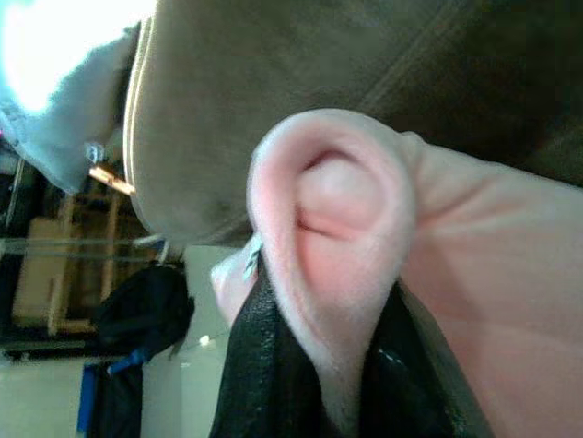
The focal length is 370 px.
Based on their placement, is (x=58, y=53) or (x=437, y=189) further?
(x=58, y=53)

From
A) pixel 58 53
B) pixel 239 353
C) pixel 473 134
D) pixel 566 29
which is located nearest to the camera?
pixel 239 353

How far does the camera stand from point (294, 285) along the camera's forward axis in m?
0.06

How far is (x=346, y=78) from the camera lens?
5.74 inches

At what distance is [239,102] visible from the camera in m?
0.17

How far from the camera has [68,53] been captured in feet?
0.95

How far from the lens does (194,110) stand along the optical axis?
0.657ft

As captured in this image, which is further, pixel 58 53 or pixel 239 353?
pixel 58 53

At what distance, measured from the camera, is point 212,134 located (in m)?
0.20

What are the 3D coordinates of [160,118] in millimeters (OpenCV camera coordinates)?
(-81, -62, 231)

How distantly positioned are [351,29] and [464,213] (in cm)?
7.6

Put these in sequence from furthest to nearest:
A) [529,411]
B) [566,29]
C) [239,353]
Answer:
[566,29] > [529,411] > [239,353]

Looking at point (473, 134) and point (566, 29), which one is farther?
point (473, 134)

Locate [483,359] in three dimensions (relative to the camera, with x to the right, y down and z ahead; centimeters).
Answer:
(4.7, 3.4, 9.2)

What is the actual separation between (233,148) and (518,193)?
0.431ft

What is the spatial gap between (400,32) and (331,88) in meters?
0.03

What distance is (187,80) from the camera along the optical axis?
198 mm

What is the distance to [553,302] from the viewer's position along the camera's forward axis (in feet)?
0.32

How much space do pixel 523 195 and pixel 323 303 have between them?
0.09 meters

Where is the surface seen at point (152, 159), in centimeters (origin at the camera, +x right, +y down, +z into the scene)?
(-9.6, -4.1, 25.6)

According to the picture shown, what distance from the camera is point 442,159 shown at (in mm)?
111

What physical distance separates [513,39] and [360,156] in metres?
0.10
